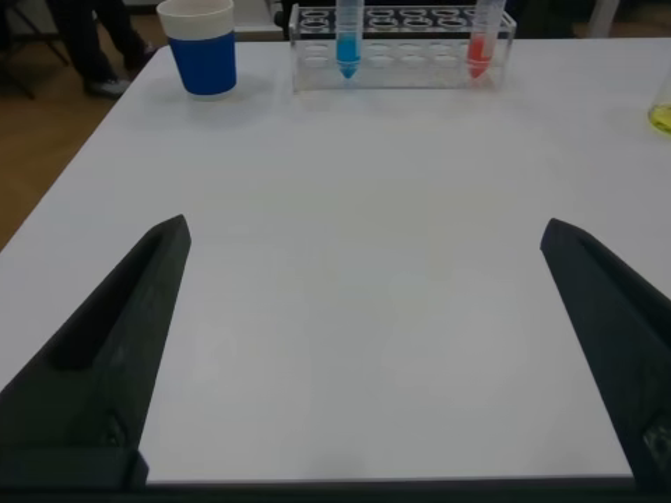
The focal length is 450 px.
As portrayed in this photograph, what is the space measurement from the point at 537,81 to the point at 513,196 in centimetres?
24.2

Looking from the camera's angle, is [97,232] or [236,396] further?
[97,232]

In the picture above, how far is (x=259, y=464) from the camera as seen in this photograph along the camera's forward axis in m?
0.22

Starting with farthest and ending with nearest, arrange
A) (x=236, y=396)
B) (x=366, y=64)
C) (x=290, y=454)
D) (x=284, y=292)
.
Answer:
(x=366, y=64), (x=284, y=292), (x=236, y=396), (x=290, y=454)

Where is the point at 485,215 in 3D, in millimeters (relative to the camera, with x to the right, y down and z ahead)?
(117, -28, 352)

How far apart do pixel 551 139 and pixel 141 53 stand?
2.39 m

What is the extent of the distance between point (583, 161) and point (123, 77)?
235.1 cm

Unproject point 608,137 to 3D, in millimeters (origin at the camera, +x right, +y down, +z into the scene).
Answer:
(266, -111, 439)

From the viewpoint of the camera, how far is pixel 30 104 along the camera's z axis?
6.804ft

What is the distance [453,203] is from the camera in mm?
364

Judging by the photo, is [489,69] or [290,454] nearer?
[290,454]

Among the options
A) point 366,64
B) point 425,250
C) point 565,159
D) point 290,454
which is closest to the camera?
point 290,454

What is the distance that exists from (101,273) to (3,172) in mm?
1776

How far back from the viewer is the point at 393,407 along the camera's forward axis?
0.783 ft

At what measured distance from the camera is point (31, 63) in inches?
95.24

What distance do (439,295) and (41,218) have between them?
1.019 ft

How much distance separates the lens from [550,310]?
285 mm

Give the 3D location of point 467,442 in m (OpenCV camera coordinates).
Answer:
(0.066, 0.095, 0.226)

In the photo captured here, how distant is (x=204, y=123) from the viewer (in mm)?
460

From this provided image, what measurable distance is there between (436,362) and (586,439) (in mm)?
81

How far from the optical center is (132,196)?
1.219 ft

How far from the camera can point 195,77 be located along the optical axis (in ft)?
1.56

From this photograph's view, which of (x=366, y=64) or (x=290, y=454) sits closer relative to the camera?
(x=290, y=454)
